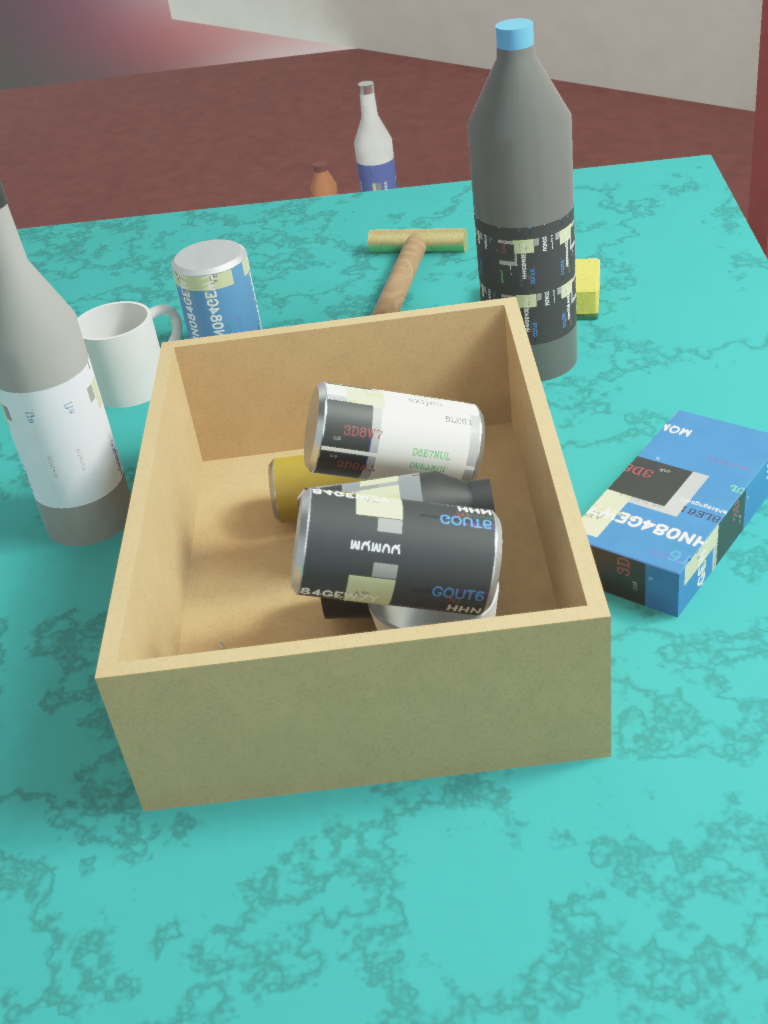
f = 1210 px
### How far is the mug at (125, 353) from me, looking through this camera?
The depth is 115 cm.

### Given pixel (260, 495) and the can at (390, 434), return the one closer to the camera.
That would be the can at (390, 434).

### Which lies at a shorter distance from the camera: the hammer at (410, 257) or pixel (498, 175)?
Pixel (498, 175), by the look of it.

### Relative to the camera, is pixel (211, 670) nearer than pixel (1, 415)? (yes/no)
Yes.

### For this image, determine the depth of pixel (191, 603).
The depth is 93 cm.

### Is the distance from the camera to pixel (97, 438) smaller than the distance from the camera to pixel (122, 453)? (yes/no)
Yes.

